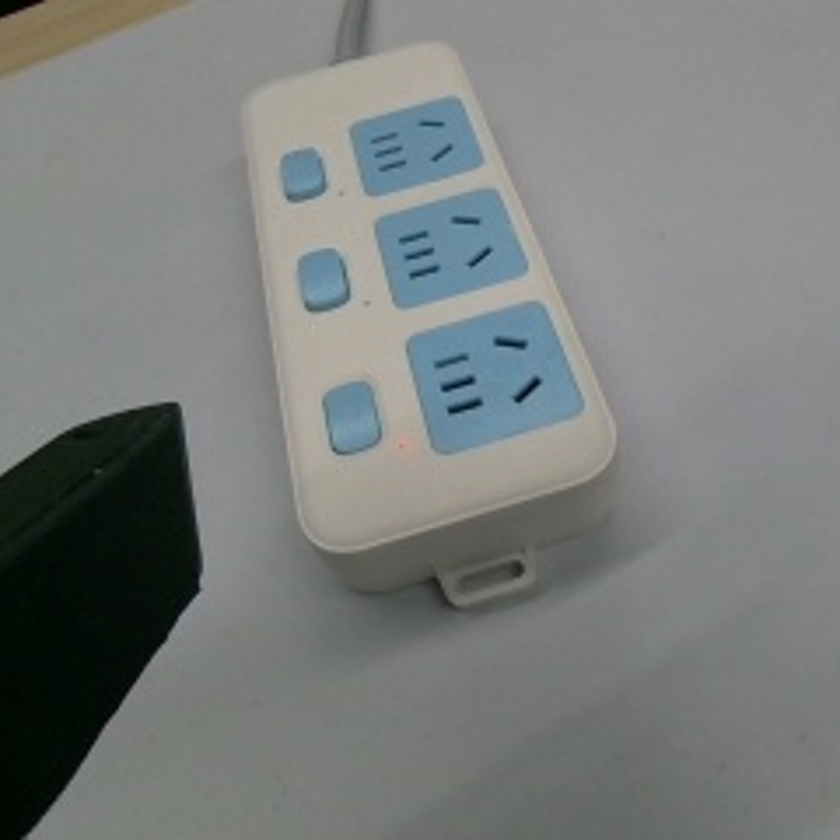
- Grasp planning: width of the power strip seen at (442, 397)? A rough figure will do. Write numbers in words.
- sixty-eight millimetres
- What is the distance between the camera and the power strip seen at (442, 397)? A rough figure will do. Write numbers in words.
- one hundred sixty-nine millimetres
